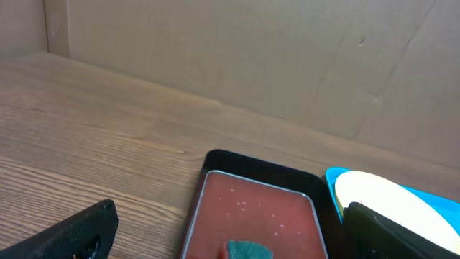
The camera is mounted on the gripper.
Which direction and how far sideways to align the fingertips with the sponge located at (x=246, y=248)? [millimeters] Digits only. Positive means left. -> -18
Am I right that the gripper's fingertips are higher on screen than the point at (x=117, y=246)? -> yes
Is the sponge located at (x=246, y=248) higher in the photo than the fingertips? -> no
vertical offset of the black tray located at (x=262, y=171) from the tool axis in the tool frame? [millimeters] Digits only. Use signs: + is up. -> -145
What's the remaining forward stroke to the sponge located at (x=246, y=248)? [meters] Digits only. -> 0.09
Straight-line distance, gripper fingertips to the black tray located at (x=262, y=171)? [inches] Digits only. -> 11
